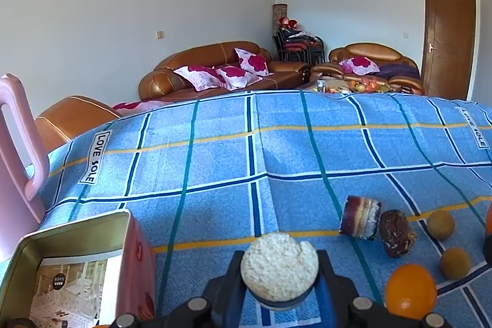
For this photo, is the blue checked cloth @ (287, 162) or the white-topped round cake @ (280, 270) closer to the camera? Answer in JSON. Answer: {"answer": "white-topped round cake"}
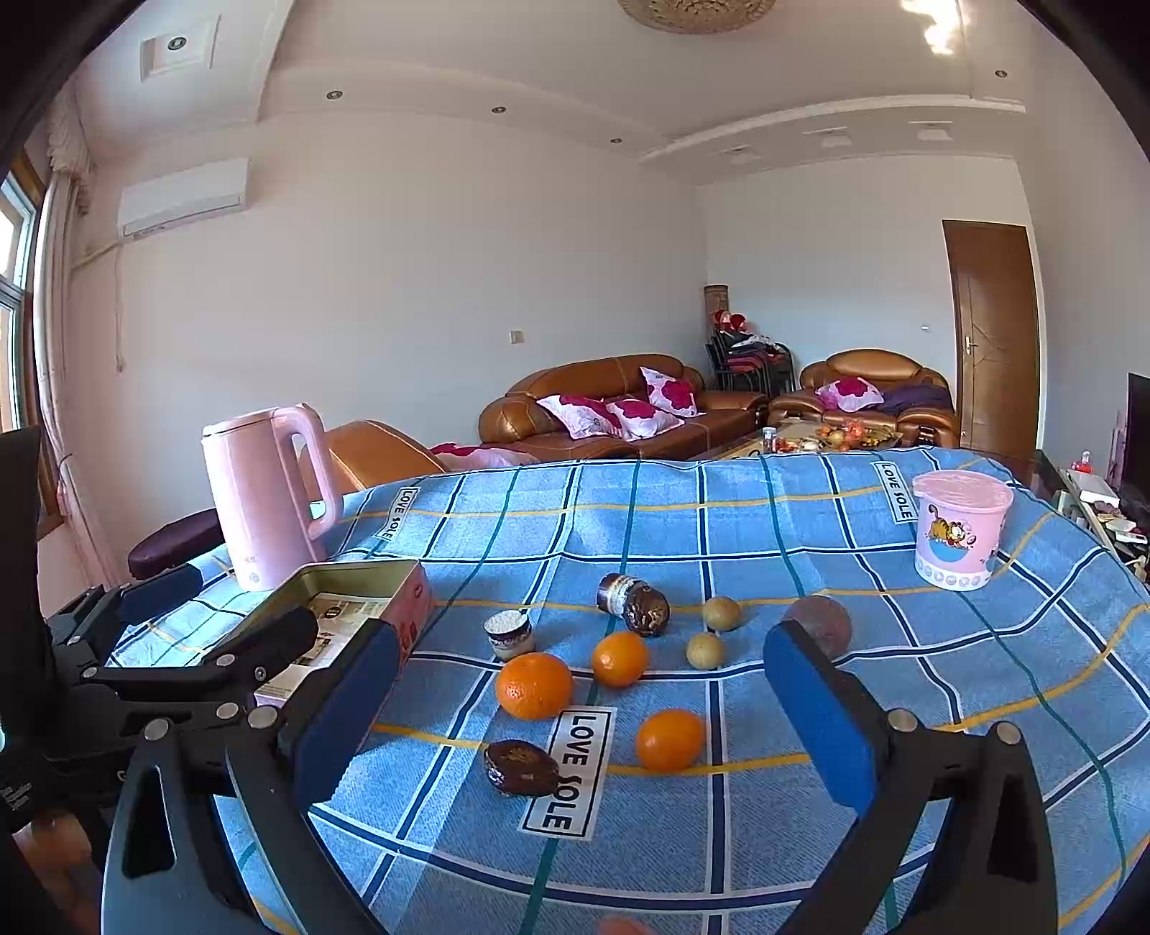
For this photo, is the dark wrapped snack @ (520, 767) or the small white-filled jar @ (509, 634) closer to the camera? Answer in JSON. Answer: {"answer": "dark wrapped snack"}
